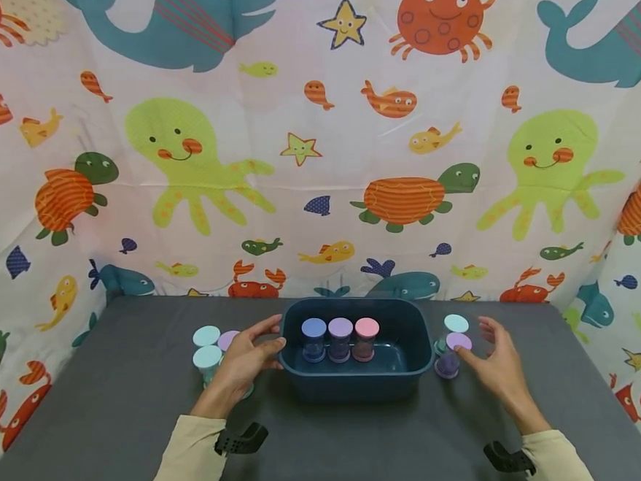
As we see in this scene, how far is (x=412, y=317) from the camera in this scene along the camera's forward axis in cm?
68.0

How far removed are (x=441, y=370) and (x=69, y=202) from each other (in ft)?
2.52

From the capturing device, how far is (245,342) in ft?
1.76

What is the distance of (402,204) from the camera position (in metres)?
0.63

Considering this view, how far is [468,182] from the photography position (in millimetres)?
597

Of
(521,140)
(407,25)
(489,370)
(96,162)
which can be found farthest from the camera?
(96,162)

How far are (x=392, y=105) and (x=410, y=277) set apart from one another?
1.356 ft

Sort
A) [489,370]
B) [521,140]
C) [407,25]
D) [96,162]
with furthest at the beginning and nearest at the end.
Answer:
[96,162], [521,140], [489,370], [407,25]

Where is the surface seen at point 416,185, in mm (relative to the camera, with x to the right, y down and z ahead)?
(168, -107, 605)

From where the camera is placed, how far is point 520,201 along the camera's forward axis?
0.63 metres

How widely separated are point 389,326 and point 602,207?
474 mm

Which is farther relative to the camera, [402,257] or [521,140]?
[402,257]

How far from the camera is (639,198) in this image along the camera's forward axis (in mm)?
612

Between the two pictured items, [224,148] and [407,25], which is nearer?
[407,25]

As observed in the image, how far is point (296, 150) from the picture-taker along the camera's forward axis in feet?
1.89

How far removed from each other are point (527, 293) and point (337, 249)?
46.7 centimetres

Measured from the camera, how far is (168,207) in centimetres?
67.7

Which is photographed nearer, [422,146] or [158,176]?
[422,146]

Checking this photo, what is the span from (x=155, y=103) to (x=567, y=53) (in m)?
0.60

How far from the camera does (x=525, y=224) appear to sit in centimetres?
66.1

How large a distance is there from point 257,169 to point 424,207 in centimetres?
30.7

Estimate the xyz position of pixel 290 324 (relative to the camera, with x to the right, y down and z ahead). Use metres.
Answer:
(-0.057, 0.181, 0.692)

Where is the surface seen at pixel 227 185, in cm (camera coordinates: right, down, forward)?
(-16.4, -10.9, 64.0)
